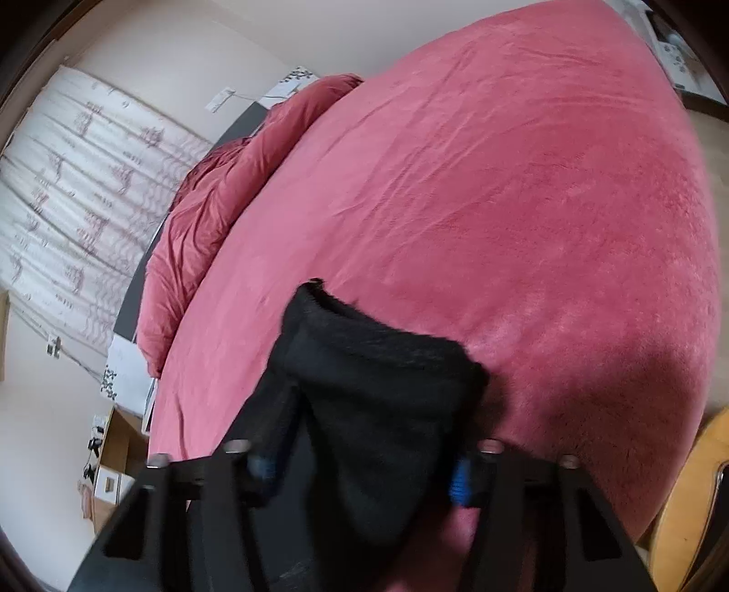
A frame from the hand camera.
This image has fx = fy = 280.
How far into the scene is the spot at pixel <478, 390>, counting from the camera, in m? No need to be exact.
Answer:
Approximately 0.10 m
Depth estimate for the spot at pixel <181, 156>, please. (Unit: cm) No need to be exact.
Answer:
Approximately 142 cm
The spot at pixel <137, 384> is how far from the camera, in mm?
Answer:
Approximately 1589 mm
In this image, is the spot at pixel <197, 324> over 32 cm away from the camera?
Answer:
Yes
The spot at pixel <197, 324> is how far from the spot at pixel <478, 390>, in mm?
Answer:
Approximately 710 mm
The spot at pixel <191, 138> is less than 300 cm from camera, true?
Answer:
Yes
